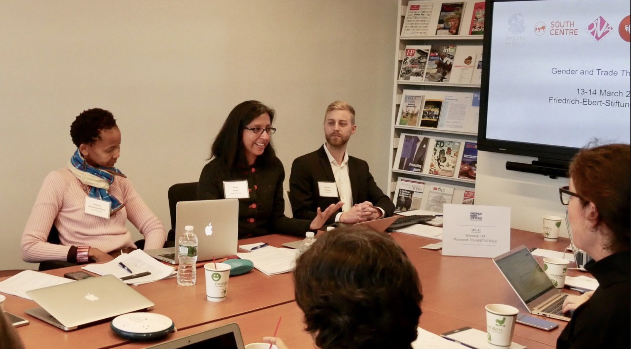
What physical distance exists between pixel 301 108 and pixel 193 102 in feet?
3.68

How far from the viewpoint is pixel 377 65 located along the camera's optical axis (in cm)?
605

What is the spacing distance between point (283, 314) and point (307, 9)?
384cm

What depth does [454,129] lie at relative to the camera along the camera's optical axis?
5.30 metres

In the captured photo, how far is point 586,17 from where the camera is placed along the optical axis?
3.77 meters

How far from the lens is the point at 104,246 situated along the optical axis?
304cm

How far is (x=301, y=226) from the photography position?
319cm

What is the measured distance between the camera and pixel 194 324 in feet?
6.28

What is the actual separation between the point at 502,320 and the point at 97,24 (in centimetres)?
337

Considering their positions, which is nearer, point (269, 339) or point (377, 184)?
point (269, 339)

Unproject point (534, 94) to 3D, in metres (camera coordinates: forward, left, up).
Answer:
(4.04, -1.45, 0.53)

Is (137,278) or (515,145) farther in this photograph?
(515,145)

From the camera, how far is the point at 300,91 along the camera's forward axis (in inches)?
213

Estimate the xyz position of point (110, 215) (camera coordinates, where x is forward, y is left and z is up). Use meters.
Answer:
(3.11, 1.04, -0.21)

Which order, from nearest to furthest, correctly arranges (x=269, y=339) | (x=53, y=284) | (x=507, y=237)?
(x=269, y=339) → (x=53, y=284) → (x=507, y=237)

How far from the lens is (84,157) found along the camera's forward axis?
119 inches

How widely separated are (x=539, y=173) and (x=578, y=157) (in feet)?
8.41

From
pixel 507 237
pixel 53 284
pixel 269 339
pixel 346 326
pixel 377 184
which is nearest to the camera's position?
pixel 346 326

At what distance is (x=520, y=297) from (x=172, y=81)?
10.5 feet

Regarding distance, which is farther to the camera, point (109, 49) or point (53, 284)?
point (109, 49)

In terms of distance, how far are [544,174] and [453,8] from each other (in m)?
1.98

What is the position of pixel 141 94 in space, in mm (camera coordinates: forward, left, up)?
(4371, 1243, 571)

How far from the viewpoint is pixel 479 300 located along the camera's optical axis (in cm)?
225
